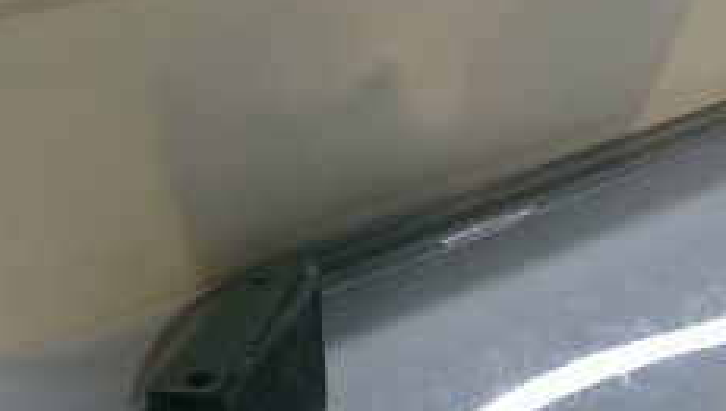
Input: Tell me: the cream divider box @ (269, 143) or the shiny tray @ (677, 301), which is nearer the camera?
Output: The cream divider box.
Input: Say the depth of the surface at (465, 52).
Output: Around 5.0 inches.
Input: In terms of depth, which comes first from the camera: the surface at (440, 393) or the surface at (206, 42)?
Output: The surface at (206, 42).
